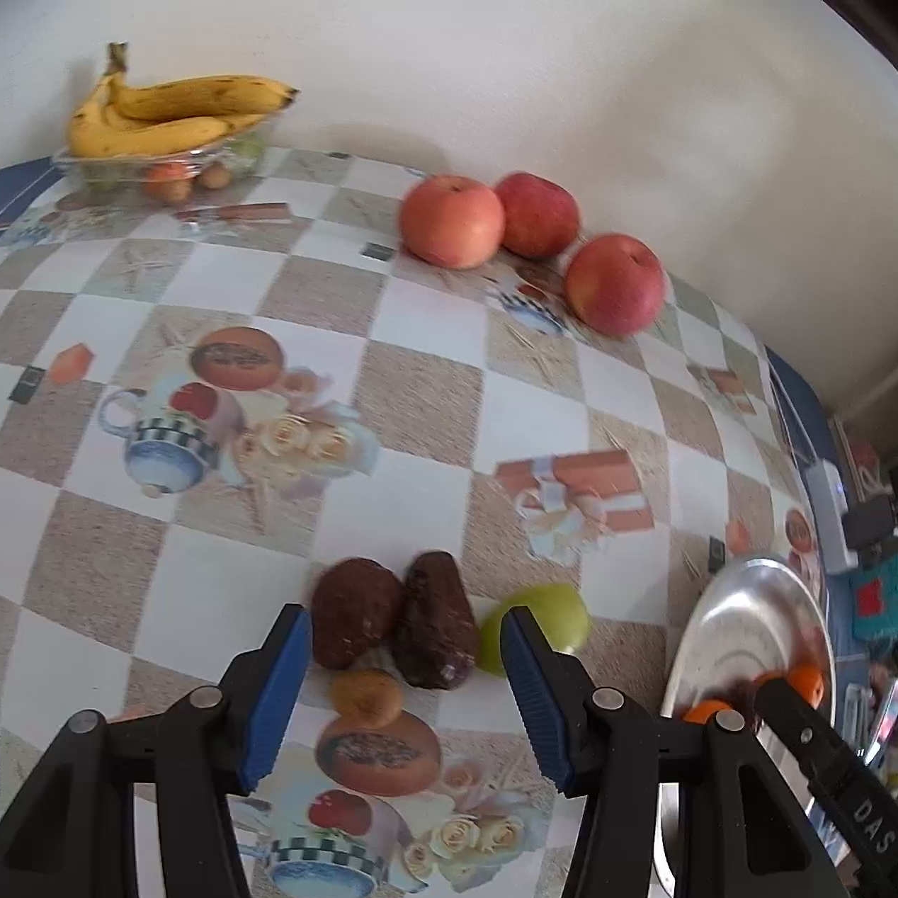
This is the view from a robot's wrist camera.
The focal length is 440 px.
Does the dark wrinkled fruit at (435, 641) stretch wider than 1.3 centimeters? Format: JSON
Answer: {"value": true}
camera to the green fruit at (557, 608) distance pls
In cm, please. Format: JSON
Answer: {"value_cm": 16.5}
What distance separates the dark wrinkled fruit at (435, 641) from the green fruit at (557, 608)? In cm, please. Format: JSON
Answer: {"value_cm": 5.4}
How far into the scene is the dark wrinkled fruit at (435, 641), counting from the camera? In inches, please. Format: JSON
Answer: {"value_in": 5.8}
